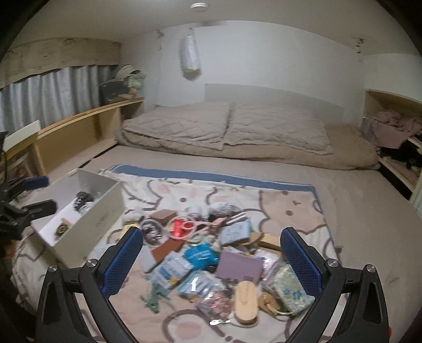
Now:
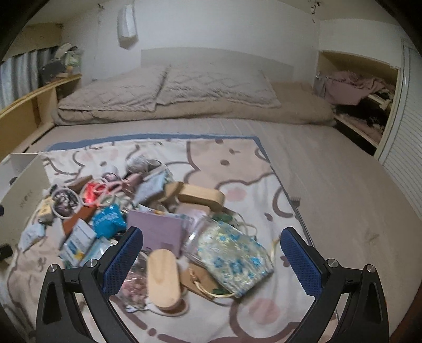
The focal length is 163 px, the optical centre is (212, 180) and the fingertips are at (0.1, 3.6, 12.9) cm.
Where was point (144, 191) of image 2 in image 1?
[230, 234]
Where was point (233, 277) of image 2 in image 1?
[293, 302]
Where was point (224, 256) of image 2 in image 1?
[290, 287]
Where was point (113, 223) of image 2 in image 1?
[207, 259]
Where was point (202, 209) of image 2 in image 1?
[275, 253]
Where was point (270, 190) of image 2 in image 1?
[322, 239]
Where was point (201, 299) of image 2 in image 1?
[267, 316]
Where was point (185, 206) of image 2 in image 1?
[262, 250]
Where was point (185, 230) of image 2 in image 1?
[263, 268]
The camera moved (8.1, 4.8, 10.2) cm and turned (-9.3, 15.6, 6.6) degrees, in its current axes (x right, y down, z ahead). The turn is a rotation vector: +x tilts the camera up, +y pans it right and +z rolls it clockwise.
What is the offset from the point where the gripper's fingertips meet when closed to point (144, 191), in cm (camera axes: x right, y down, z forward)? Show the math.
In image 1: (230, 234)
Lens distortion: too large to triangulate
Depth ≈ 29.7 cm
Right of the camera ≈ -13.1 cm
Down from the camera ≈ 2.0 cm
Offset = (right, down, depth) - fingertips = (-13.1, 2.0, 29.7) - (0.1, 3.6, 12.9) = (-13.2, -1.6, 16.8) cm
Between the fingers? no
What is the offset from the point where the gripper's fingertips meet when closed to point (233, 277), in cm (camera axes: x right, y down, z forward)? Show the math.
In image 1: (293, 302)
Lens distortion: too large to triangulate
Depth ≈ 17.9 cm
Right of the camera ≈ 2.6 cm
Down from the camera ≈ 12.2 cm
Offset = (right, down, depth) - fingertips = (2.6, 12.2, 17.9) - (0.1, 3.6, 12.9) = (2.5, 8.6, 5.0) cm
Between the fingers? no
